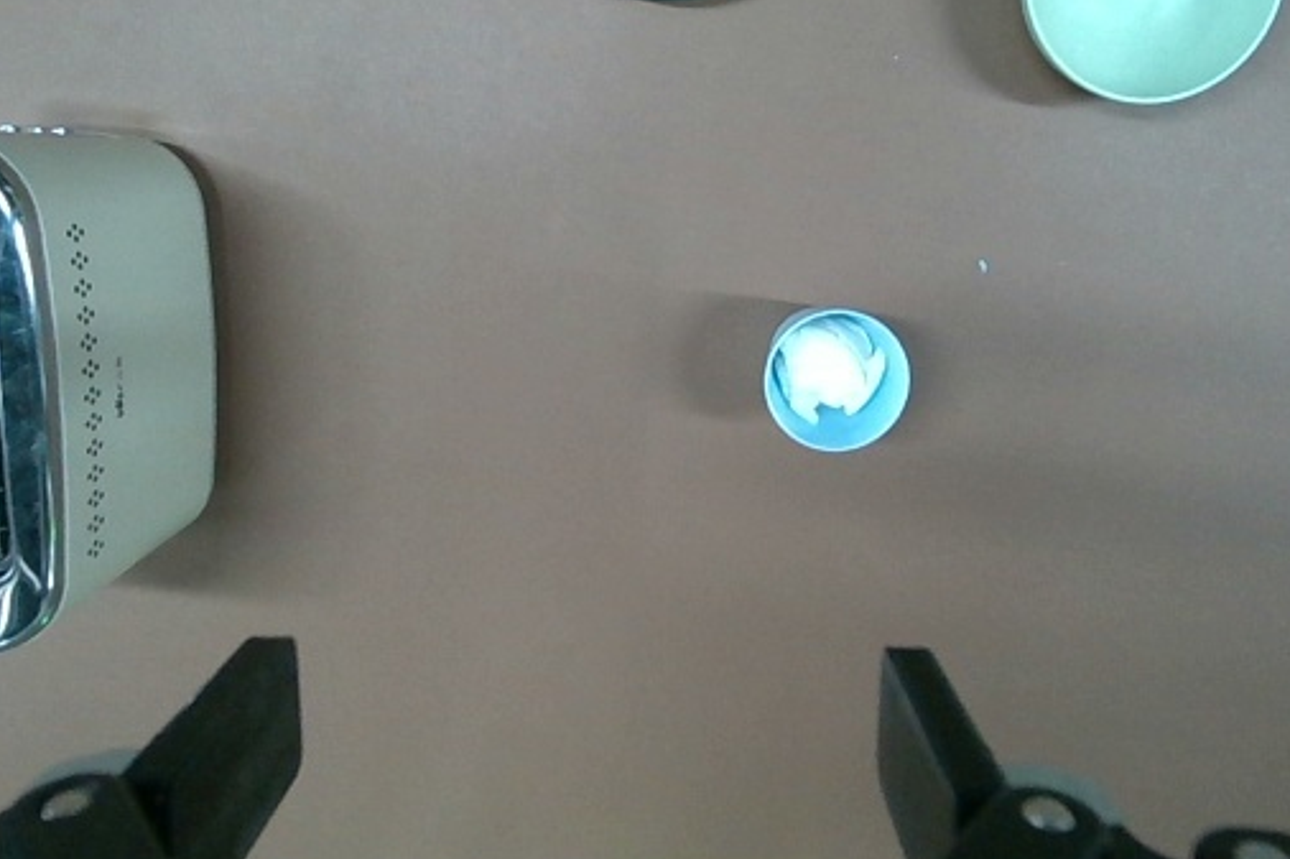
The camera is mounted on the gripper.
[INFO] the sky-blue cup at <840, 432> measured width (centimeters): 8.3
